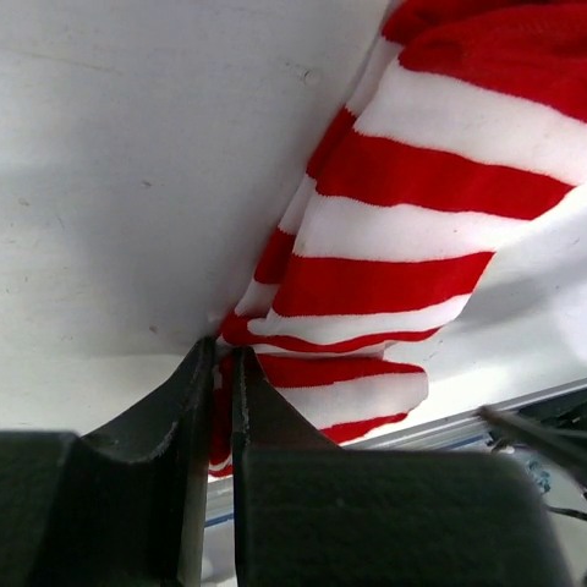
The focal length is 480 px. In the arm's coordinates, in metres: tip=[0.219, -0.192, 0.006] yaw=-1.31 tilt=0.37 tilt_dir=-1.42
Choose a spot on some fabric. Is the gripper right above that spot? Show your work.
Fabric: at (484, 109)
Going straight down, the gripper lands at: (222, 344)
Gap right in the picture ≈ 0.060 m
Gap up in the picture ≈ 0.073 m
Picture right, in the arm's axes = (cos(yaw), sin(yaw)) = (cos(-1.31), sin(-1.31)) = (0.258, -0.966)
Picture up, in the arm's axes = (-sin(yaw), cos(yaw)) = (0.966, 0.258)
Move = gap right × picture right + gap up × picture up = 0.060 × (0.258, -0.966) + 0.073 × (0.966, 0.258) = (0.086, -0.039) m
Goal = tip + move = (0.219, -0.192) + (0.086, -0.039) = (0.305, -0.231) m
Distance to move = √(0.086² + (-0.039)²) = 0.094 m
Lined up (within 0.02 m)? 0.094 ≥ 0.02, so no
